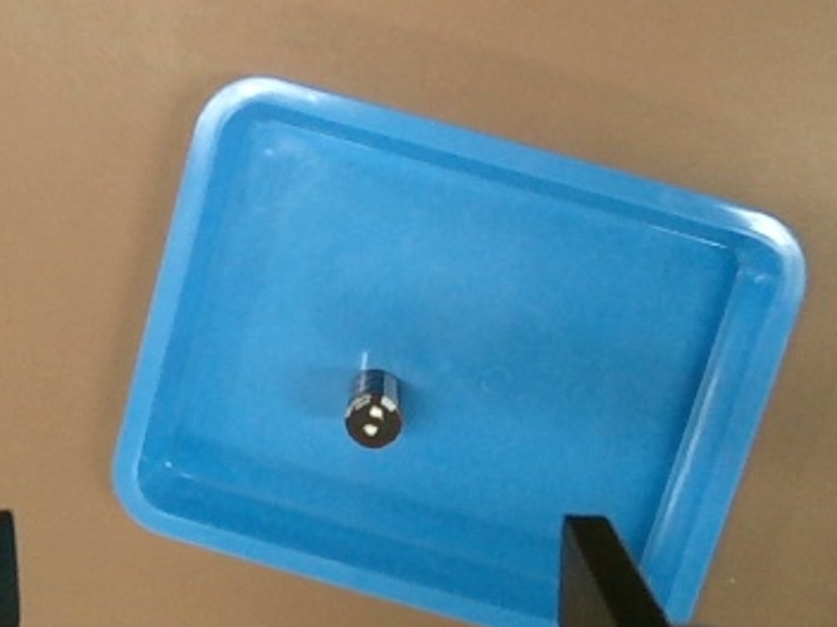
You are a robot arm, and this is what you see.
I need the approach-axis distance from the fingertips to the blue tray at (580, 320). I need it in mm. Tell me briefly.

The blue tray at (580, 320): 356 millimetres.

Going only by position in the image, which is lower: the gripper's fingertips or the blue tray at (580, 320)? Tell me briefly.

The gripper's fingertips are lower in the image.

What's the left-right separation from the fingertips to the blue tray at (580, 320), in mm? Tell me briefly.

Roughly 142 millimetres right.

